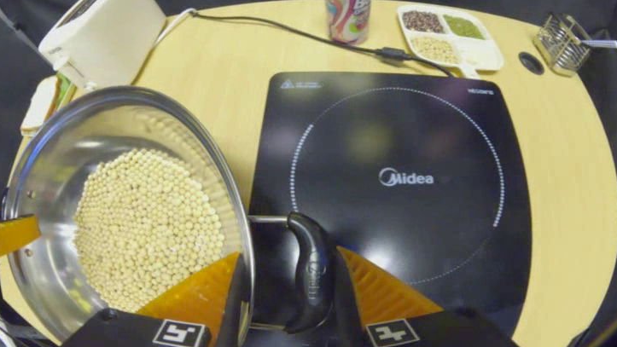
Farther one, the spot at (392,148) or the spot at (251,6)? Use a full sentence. In this photo, of the spot at (392,148) and the spot at (251,6), the more distant one is the spot at (251,6).
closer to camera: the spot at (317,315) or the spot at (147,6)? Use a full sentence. In this photo, of the spot at (317,315) and the spot at (147,6), the one closer to the camera is the spot at (317,315).
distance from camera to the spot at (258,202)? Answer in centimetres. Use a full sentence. The camera is separated from the spot at (258,202) by 25.2 cm.
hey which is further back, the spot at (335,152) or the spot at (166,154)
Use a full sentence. Between the spot at (335,152) and the spot at (166,154), the object deeper in the scene is the spot at (335,152).
